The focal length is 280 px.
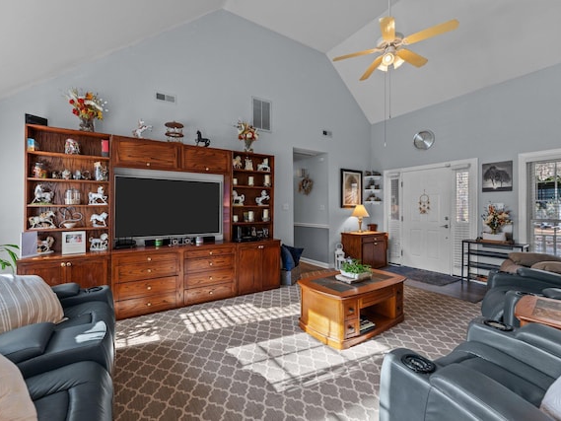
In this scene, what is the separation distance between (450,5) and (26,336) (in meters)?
5.87

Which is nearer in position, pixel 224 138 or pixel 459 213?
pixel 224 138

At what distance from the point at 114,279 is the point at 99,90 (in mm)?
2400

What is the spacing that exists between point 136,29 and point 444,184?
5664 millimetres

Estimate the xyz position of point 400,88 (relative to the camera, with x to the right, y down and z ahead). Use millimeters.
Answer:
(2383, -2430, 5594)

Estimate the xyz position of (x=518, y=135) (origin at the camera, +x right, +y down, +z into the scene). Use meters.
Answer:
(3.80, -1.20, 4.59)

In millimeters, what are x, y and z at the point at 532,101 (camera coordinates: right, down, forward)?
(3898, -1693, 4433)

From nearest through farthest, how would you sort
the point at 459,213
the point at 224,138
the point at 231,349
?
the point at 231,349 → the point at 224,138 → the point at 459,213

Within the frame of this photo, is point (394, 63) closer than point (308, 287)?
No

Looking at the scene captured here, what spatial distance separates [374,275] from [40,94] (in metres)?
4.47

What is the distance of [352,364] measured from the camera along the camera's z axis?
7.68 ft

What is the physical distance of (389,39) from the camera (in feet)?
10.2

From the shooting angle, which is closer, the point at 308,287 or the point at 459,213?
the point at 308,287

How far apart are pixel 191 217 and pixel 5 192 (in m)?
2.09

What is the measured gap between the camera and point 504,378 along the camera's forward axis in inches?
55.7

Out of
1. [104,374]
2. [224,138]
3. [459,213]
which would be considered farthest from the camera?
[459,213]

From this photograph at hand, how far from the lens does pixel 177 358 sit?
7.78 ft

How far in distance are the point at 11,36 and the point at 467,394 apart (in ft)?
13.4

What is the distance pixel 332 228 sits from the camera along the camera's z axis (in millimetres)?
5907

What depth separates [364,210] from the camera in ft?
19.2

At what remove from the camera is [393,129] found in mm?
6240

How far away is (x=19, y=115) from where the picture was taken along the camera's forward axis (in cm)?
309

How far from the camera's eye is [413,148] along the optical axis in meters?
5.92
